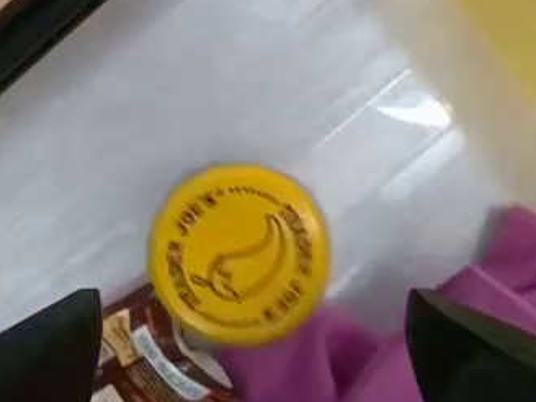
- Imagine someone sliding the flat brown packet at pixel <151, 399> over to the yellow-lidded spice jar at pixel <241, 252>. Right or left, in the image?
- right
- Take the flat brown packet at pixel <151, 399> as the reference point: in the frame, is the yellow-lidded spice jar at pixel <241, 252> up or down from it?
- up
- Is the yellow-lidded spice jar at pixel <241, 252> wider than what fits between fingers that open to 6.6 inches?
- no
